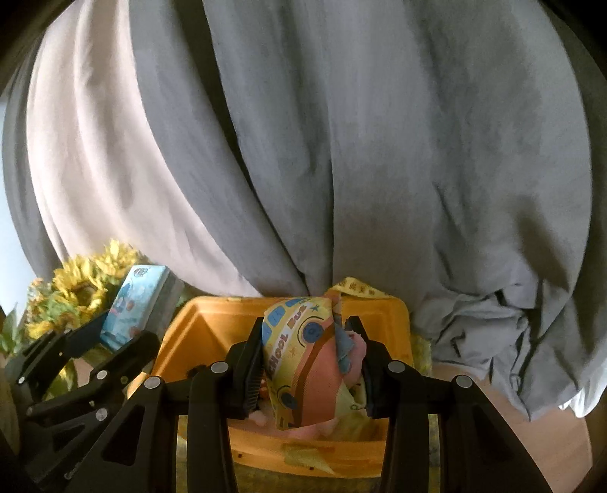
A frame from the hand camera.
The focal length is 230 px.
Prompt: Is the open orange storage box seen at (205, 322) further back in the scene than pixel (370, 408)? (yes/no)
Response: Yes.

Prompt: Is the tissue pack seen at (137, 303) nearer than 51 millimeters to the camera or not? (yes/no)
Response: No.

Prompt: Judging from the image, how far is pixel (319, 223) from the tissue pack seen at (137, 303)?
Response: Roughly 203 millimeters.

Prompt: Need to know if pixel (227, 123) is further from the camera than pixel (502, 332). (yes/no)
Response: No.

